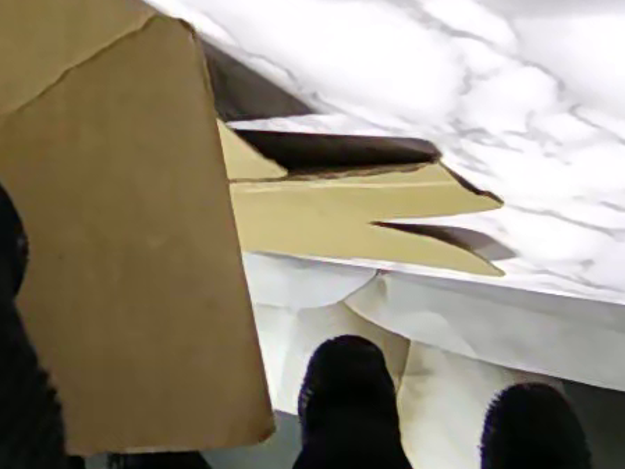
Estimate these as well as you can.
> From where this photo was taken, how far away is pixel x=457, y=80? Give it in centimetres.
about 22 centimetres
> What's the 3D distance pixel x=397, y=159 to pixel x=308, y=21? Give it in centimetres.
about 11 centimetres
> Determine whether pixel x=387, y=95 is positioned at a distance of less than 37 centimetres from the camera. Yes or no?
yes
